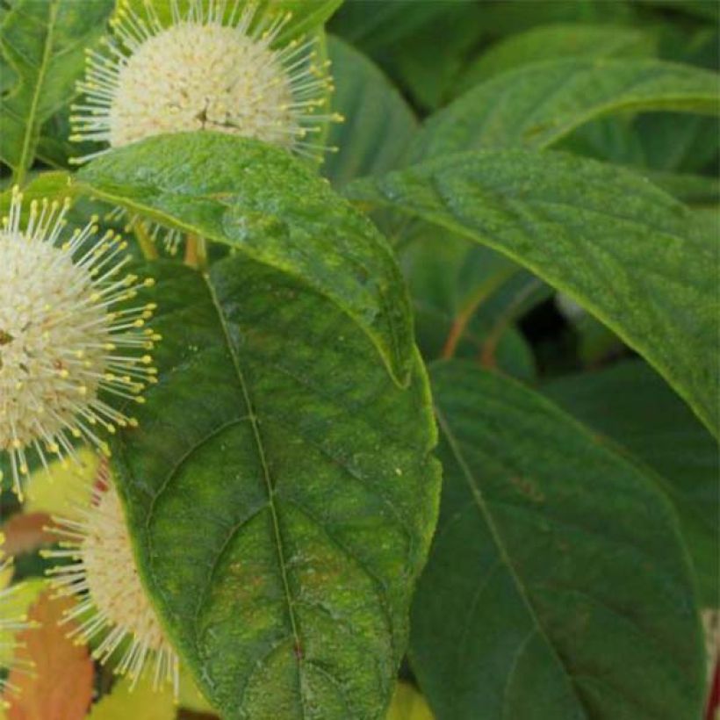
**Which of these two is further from the camera: the spiky flower ball at <110, 589>, the green leaf at <267, 221>? Answer in JSON.**
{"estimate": "spiky flower ball"}

